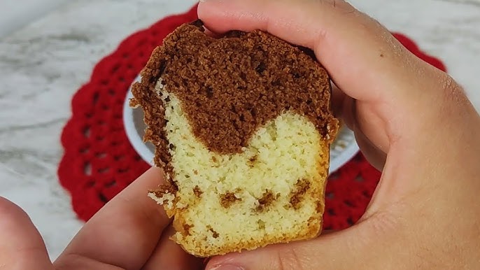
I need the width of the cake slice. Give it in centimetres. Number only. 5.3
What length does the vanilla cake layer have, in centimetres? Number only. 5.1
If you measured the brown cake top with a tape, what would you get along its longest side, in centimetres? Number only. 5.4
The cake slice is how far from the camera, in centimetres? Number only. 26.5
